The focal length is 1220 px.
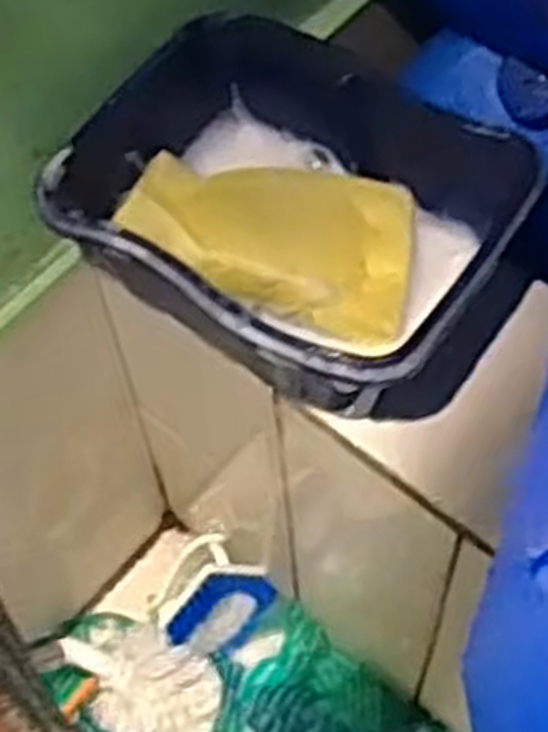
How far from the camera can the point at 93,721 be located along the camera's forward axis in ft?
2.76

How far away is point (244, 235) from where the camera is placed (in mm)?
586

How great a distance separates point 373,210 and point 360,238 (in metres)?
0.02

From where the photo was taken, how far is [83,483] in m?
0.93

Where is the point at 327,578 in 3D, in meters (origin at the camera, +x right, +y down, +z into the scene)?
(0.041, 0.162, 0.924)

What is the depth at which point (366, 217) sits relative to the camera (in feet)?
2.04

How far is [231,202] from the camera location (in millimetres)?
596

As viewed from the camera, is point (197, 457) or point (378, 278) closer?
point (378, 278)

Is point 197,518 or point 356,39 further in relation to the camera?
point 197,518

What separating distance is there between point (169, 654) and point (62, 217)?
0.40 metres

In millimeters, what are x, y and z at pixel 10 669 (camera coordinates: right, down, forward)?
(-64, 74, 297)

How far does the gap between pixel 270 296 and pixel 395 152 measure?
0.450 ft

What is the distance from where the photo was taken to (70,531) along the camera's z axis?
938 millimetres

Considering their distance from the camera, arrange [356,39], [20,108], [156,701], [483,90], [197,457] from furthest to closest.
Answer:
[197,457]
[156,701]
[356,39]
[483,90]
[20,108]

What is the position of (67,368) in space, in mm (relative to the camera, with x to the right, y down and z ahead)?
(-147, 2, 877)

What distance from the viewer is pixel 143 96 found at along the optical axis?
2.007 feet

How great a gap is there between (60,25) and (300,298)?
170mm

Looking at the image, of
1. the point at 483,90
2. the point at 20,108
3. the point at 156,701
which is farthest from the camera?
the point at 156,701

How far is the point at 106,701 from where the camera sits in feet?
2.76

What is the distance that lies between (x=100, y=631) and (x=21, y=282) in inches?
14.24

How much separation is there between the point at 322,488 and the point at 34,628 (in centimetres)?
24.6

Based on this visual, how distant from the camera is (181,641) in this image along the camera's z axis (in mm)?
861

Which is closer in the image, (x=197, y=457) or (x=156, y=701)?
(x=156, y=701)
